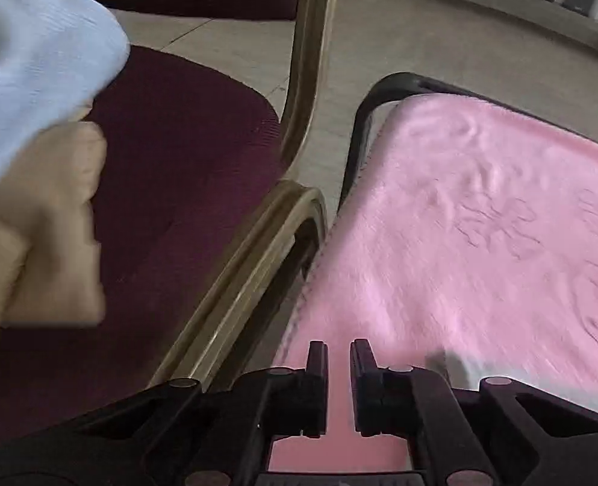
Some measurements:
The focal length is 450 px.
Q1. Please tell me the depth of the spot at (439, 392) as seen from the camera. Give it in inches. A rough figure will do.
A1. 4 in.

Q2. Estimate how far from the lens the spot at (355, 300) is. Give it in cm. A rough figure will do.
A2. 24 cm.

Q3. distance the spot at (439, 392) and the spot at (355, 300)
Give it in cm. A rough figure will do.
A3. 15 cm.

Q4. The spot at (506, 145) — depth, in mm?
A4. 361 mm.

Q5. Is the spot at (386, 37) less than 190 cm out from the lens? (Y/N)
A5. Y.

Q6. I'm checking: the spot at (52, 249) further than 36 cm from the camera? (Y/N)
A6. N.

